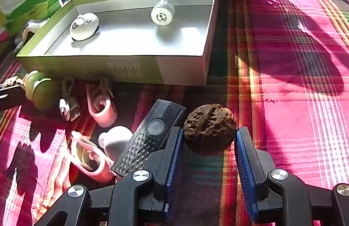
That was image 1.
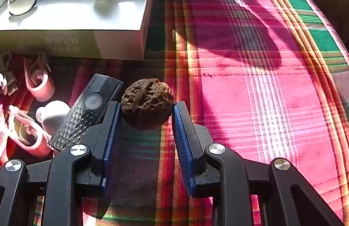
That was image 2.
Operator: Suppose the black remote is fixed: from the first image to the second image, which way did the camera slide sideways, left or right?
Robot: Right
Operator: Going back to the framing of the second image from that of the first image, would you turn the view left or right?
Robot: Right
